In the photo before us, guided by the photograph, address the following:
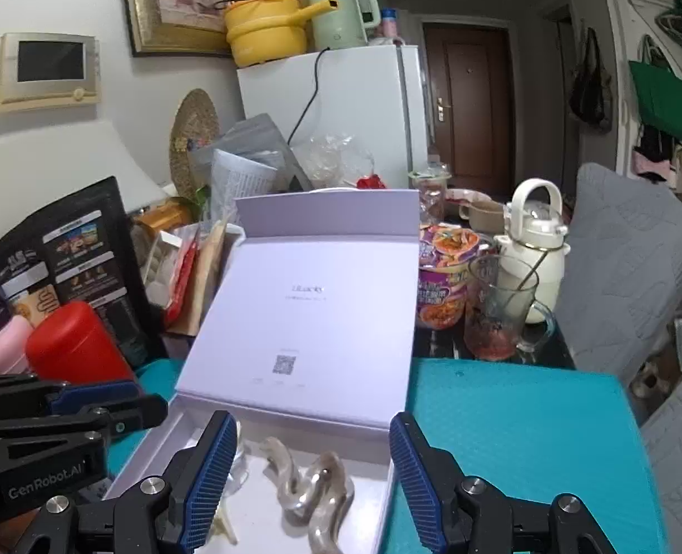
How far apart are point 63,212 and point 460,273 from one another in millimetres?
495

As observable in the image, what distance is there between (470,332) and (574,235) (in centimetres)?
53.2

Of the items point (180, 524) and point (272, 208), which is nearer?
point (180, 524)

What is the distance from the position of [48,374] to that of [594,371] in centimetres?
82.2

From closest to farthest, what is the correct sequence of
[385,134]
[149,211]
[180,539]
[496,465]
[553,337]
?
[180,539] < [496,465] < [553,337] < [149,211] < [385,134]

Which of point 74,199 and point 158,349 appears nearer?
point 74,199

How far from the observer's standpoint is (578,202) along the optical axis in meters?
0.678

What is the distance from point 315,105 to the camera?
859 millimetres

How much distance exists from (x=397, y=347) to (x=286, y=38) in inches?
35.09

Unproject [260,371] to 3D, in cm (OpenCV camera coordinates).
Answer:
(-7.4, 8.6, 29.8)

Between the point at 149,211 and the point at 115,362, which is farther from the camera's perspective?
the point at 149,211

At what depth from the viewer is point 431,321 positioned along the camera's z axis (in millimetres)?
442

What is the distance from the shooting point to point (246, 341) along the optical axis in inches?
12.81

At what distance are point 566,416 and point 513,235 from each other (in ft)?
0.761

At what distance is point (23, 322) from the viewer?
27.7 centimetres

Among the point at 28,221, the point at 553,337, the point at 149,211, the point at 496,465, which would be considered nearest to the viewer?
the point at 496,465

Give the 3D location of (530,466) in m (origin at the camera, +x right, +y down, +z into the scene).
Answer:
(0.179, 0.163, 0.242)

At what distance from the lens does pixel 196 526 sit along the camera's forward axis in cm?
5.8

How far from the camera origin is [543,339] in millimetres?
356

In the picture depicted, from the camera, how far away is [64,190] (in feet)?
1.388

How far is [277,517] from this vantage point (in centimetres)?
23.2

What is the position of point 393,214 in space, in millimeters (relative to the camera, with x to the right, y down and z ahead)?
(59, -71, 380)

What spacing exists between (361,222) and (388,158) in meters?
0.596
